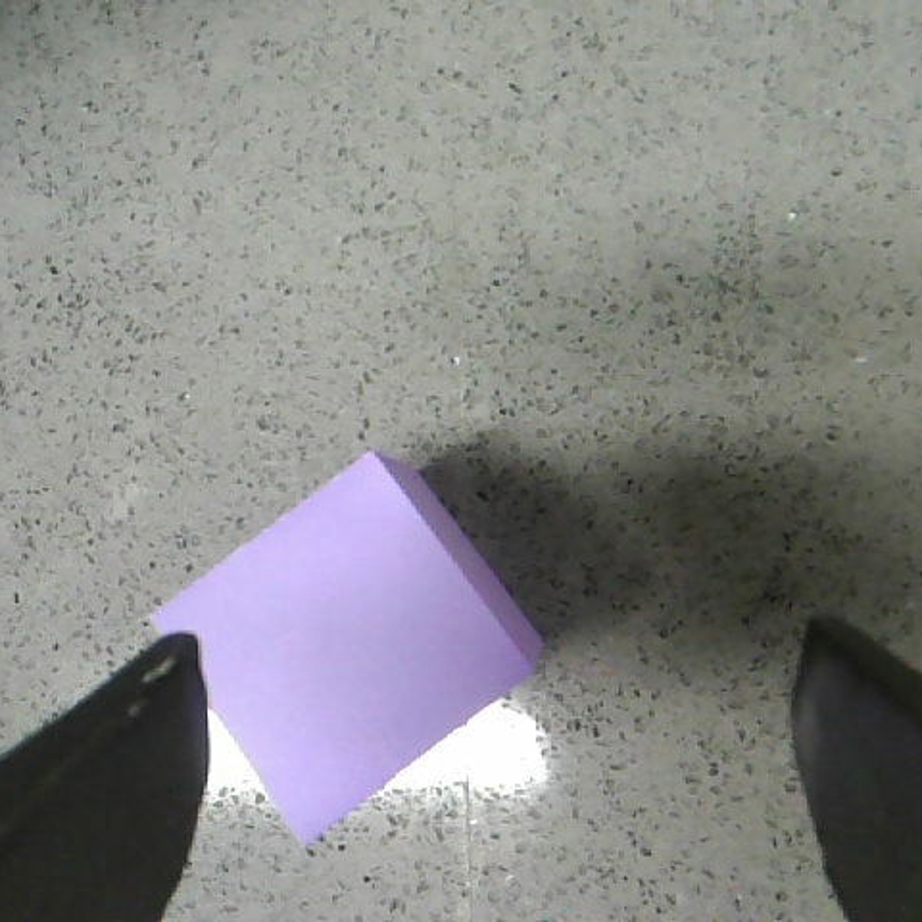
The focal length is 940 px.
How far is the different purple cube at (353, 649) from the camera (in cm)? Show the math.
Physical size ≈ 5.8 cm
Edge pixels: (264, 531), (430, 750)
Size in the image = sqrt((430 - 264)^2 + (750 - 531)^2) = 275 px
Distance from the camera = focal length * physical size / size in the image = 940 * 5.8 / 275 = 19.8 cm
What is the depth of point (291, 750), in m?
0.20
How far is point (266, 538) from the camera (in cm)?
20.4
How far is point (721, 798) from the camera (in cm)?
24.9
